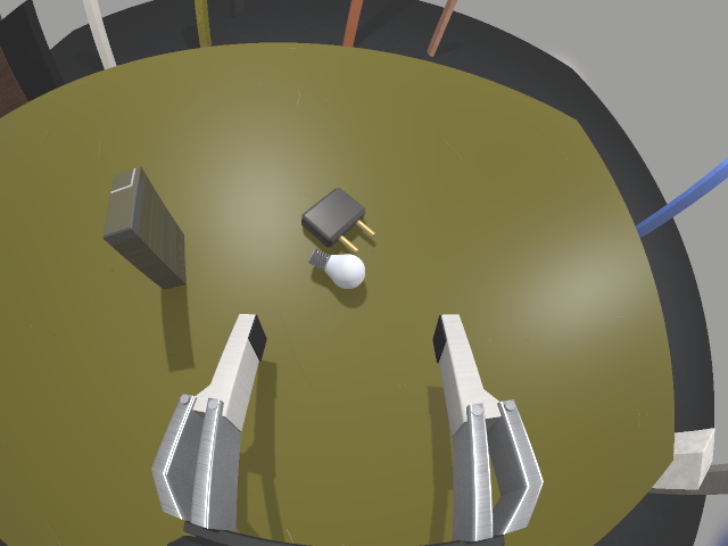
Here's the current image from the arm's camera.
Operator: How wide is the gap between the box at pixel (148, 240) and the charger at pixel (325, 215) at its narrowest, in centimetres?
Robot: 9.0
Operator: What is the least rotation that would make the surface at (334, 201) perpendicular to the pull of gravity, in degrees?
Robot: 0
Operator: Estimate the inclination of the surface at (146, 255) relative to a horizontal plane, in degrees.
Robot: 90
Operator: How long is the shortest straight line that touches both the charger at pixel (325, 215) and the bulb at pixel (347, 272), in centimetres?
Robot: 0.6
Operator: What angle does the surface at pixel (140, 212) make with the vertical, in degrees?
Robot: 0
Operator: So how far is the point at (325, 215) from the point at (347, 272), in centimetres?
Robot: 4.9
